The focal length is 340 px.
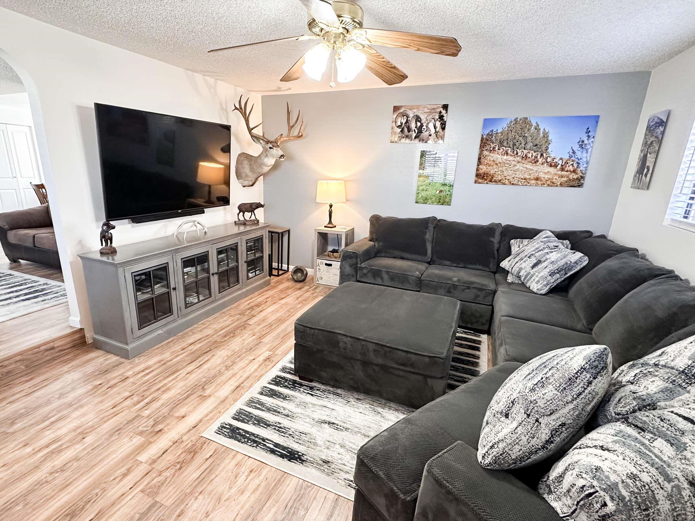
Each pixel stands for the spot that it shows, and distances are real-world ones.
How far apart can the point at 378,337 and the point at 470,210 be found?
238cm

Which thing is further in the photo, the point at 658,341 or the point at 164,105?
the point at 164,105

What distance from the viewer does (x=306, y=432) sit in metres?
1.84

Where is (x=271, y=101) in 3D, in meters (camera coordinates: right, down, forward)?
(-0.98, -1.98, 4.30)

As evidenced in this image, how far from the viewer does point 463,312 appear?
10.2 feet

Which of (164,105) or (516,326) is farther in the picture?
(164,105)

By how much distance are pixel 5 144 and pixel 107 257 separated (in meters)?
5.64

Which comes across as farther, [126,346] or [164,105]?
[164,105]

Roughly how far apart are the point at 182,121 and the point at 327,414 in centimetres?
274

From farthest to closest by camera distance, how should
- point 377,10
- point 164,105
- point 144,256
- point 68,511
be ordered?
point 164,105 > point 144,256 > point 377,10 > point 68,511

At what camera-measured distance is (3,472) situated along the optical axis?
1416mm

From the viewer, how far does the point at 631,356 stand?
1.70 m

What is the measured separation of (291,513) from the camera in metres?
1.40

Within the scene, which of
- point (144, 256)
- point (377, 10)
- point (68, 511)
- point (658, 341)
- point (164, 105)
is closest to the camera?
point (68, 511)

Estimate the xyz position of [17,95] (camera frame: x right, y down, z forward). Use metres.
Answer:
(-4.97, -2.46, 4.80)

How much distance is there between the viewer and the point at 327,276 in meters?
4.18

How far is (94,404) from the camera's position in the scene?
1890 millimetres

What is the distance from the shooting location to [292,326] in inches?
122

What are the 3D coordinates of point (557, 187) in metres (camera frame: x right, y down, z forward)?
(2.00, -0.69, 3.57)

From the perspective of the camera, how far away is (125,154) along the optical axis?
254 centimetres

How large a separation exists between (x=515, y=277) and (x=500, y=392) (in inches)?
90.8

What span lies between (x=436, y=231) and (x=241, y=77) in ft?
8.18

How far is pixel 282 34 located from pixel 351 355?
7.04ft
